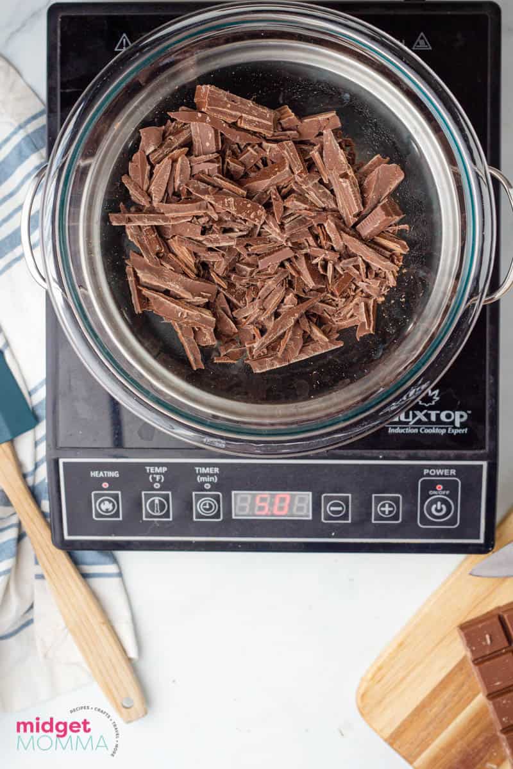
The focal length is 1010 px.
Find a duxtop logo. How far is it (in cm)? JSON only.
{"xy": [431, 418], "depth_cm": 63.6}
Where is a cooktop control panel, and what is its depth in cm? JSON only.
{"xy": [269, 504], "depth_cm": 64.7}
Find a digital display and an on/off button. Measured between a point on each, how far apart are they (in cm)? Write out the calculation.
Digital display: pixel (271, 504), depth ≈ 64.7 cm
On/off button: pixel (438, 502), depth ≈ 64.4 cm
Gap in the image plane ≈ 10.6 cm
Depth gap = 64.7 - 64.4 = 0.3 cm
Total distance = sqrt(gap in the image plane^2 + depth gap^2) = sqrt(10.6^2 + 0.3^2) = 10.6 cm
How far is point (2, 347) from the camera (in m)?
0.688
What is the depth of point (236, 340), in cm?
58.5
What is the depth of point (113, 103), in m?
0.591
